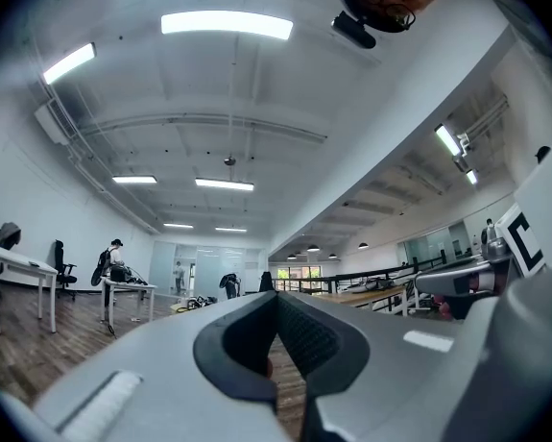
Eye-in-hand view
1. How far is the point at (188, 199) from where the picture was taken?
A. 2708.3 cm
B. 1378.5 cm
B. 1378.5 cm
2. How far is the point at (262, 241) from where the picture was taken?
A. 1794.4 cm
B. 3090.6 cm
A. 1794.4 cm
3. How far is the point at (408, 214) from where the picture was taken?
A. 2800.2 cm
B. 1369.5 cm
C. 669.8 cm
B. 1369.5 cm
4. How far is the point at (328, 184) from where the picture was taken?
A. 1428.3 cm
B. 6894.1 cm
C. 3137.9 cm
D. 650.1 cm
D. 650.1 cm
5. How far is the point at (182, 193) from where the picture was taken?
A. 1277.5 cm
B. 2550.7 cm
A. 1277.5 cm
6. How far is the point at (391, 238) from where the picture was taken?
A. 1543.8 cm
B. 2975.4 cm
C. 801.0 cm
A. 1543.8 cm
